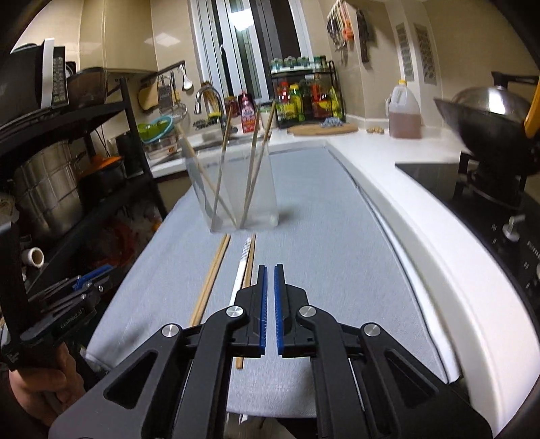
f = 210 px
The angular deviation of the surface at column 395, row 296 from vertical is 90°.
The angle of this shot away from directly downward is 58°.
